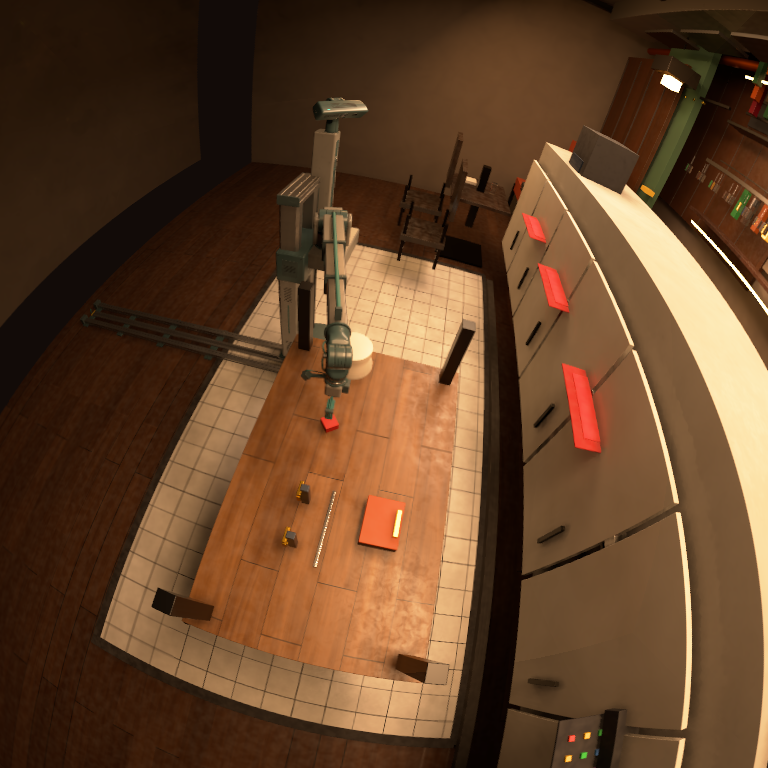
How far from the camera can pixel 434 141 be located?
4308 millimetres

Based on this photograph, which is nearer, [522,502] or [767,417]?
[767,417]

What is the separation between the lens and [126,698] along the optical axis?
1.04 meters

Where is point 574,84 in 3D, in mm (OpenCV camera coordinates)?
(2464, -3874, 3186)

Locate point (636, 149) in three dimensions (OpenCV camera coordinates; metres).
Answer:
(2.604, -2.419, 2.617)

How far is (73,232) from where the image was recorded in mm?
2905

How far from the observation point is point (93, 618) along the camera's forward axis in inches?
49.07

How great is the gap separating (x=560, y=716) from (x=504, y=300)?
10.945 feet

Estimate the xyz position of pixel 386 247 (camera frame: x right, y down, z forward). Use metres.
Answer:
(0.026, -1.422, 3.657)

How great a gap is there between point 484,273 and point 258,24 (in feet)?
15.45

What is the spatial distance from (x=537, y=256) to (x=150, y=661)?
10.542 feet

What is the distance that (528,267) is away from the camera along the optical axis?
89.07 inches

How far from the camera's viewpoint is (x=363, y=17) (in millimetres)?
3014

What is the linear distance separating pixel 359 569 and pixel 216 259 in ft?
10.38

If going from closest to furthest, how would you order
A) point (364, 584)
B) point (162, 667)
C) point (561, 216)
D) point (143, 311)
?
point (364, 584) < point (162, 667) < point (561, 216) < point (143, 311)

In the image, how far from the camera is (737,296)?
1994mm

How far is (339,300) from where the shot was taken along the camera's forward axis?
1.09 m

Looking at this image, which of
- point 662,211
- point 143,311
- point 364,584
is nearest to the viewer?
point 364,584

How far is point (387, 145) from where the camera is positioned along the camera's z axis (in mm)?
4468

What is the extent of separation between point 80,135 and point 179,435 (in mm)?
3681

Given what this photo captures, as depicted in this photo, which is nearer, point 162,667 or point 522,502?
point 162,667

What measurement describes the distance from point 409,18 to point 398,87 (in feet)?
3.38

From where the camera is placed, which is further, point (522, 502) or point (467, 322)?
point (522, 502)
